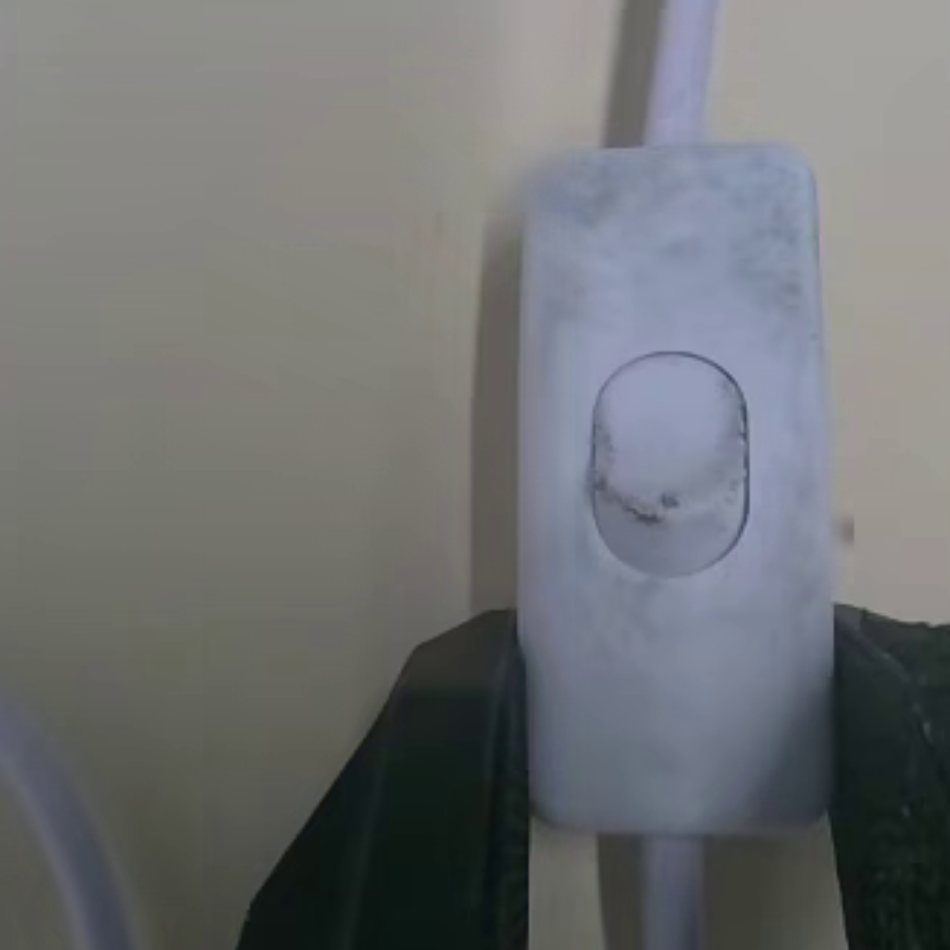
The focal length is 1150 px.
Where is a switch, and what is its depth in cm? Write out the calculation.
Position in the image: (675, 567)
Edges: (669, 352), (669, 576)
Size in the image = 576 − 352 = 224 px
Actual size ≈ 1.7 cm
Depth = focal length × actual size / size in the image = 1150 × 1.7 / 224 = 8.7 cm
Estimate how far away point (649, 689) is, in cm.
8.6
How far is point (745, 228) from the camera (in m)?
0.090
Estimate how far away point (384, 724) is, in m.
0.075
